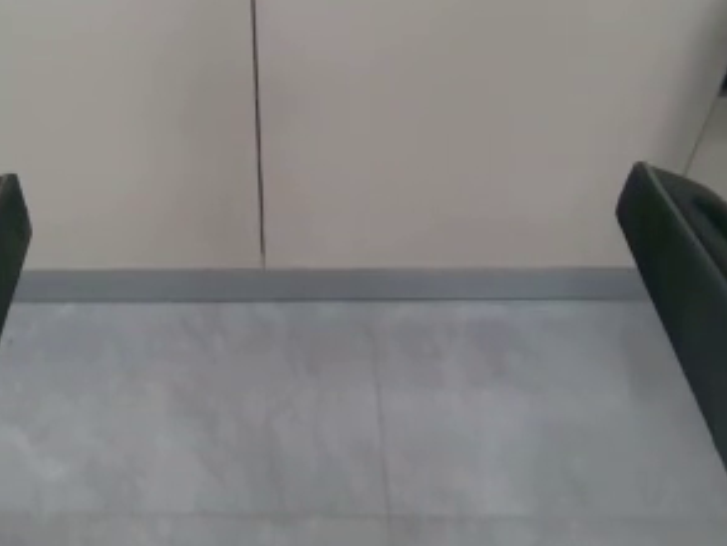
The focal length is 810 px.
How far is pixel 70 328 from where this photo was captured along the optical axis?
100.0 centimetres

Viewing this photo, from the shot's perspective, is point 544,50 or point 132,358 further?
point 132,358

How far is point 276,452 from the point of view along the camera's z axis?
90.7cm

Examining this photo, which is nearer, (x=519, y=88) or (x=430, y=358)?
(x=519, y=88)

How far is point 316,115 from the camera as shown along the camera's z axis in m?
0.769

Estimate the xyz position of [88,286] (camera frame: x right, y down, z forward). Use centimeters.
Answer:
(-35.4, 1.8, 100.4)

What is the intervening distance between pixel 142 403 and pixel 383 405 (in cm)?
28.2

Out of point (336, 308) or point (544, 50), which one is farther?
point (336, 308)

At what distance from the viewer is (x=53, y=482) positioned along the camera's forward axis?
860 millimetres

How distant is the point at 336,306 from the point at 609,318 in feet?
1.129

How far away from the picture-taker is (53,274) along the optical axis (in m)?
0.970

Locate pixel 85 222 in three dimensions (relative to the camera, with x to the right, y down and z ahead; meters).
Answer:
(-0.301, -0.055, 0.845)

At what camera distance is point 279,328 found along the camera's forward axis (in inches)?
40.33

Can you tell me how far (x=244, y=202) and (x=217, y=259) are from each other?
0.096 metres

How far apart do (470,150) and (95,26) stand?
1.247 feet

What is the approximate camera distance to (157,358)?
0.979 metres

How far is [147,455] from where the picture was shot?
891 millimetres

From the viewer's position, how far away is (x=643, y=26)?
72.8 cm

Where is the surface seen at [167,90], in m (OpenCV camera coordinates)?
(-0.183, -0.170, 0.728)

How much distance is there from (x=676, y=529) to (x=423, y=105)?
509 millimetres

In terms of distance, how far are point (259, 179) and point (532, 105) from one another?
0.277 metres
